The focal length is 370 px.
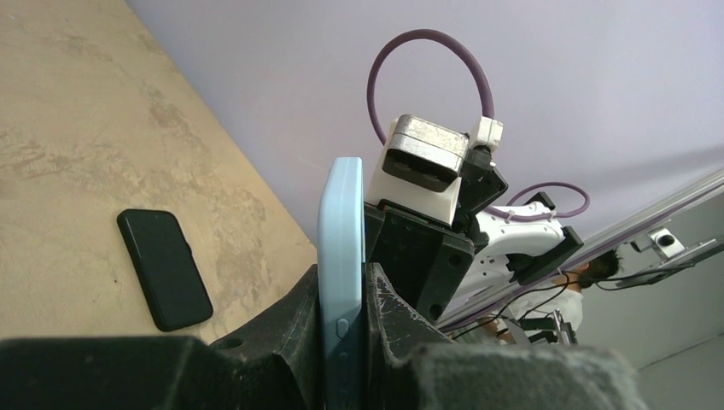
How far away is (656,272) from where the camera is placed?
72.5 cm

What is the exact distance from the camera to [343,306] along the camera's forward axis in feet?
0.330

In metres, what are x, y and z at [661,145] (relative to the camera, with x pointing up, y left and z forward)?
(0.127, -0.592, 0.731)

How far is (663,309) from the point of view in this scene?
8.923 feet

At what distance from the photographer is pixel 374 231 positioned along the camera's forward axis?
22.0cm

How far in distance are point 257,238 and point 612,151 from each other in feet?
2.367

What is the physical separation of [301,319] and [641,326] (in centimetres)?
354.3

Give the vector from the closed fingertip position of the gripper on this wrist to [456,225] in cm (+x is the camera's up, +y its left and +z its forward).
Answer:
(0.9, -8.7, 18.0)

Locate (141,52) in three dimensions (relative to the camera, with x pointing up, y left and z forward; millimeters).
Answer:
(277, 402, 644)

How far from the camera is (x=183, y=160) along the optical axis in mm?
578

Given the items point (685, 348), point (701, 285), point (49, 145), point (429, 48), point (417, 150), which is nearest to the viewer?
point (417, 150)

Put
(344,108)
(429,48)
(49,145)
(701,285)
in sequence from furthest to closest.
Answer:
1. (701,285)
2. (344,108)
3. (429,48)
4. (49,145)

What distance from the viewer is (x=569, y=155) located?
0.752m

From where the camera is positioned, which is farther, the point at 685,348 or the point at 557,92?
the point at 685,348

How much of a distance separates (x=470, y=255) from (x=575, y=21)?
0.668 meters

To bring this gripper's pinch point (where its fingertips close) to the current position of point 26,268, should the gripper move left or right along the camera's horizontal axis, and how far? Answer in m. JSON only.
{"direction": "left", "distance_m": 0.283}

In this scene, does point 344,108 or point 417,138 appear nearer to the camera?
point 417,138

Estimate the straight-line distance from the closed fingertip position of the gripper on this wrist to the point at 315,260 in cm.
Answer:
65.5

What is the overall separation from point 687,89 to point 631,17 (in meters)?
0.180

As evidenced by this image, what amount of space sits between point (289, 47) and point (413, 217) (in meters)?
0.619

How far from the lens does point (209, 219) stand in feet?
1.833

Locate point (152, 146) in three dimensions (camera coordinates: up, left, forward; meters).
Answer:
(0.091, 0.316, 0.534)

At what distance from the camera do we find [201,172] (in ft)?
1.979

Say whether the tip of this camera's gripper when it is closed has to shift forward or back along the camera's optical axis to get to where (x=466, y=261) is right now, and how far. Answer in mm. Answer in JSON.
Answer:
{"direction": "forward", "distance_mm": 71}

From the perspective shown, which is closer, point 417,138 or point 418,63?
point 417,138

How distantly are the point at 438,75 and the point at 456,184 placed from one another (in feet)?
1.802

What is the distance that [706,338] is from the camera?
2770 mm
